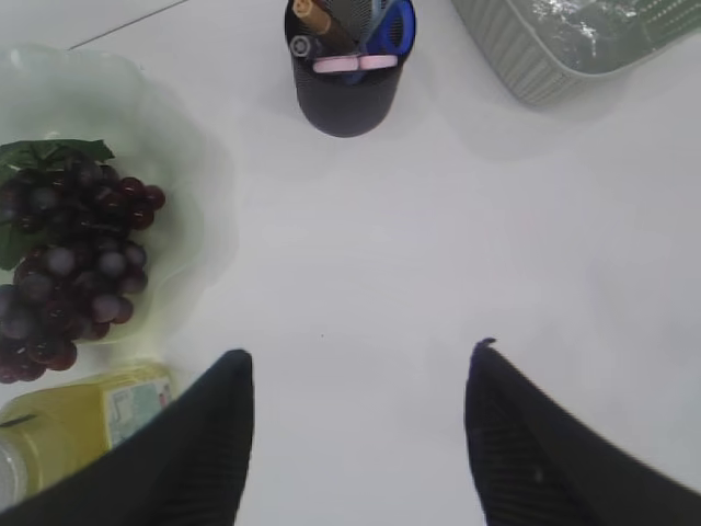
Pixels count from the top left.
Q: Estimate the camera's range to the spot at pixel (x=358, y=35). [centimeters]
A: 36.4 cm, roughly.
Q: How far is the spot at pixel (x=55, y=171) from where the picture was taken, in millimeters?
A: Somewhere near 366 mm.
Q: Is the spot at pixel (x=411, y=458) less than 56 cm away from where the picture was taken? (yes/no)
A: yes
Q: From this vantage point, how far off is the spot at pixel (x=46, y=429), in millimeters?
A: It's 252 mm away.
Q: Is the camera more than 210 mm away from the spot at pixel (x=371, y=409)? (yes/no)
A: yes
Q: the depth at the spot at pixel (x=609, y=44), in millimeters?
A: 428 mm or so.
